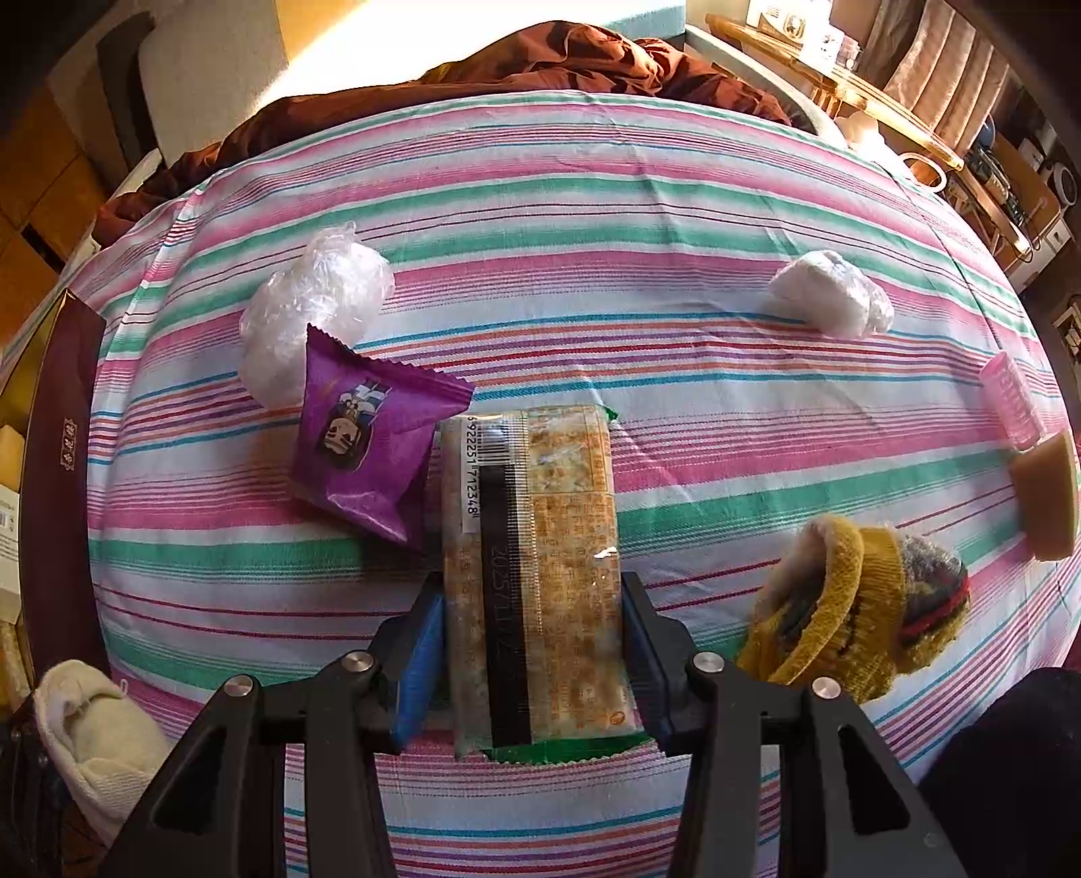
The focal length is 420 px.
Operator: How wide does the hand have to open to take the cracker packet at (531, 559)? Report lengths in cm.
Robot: 4.6 cm
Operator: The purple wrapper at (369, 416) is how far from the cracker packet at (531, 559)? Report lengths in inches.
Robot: 2.2 in
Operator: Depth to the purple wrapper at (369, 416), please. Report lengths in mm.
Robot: 102 mm
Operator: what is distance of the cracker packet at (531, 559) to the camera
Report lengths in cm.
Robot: 10.6 cm
